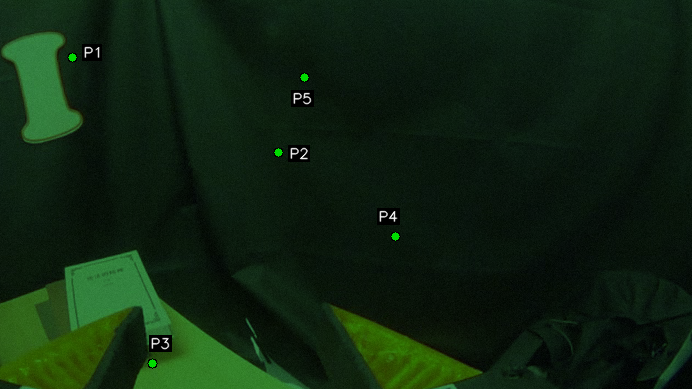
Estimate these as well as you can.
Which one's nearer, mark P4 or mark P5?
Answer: Mark P5, I think.
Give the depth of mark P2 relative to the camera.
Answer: It's roughly 78 cm from the lens.
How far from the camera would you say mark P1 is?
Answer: Depth: 58 cm.
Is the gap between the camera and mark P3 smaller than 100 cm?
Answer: Yes
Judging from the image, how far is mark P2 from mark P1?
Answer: Straight line: 57 cm.
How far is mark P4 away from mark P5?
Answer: Approximately 45 cm.
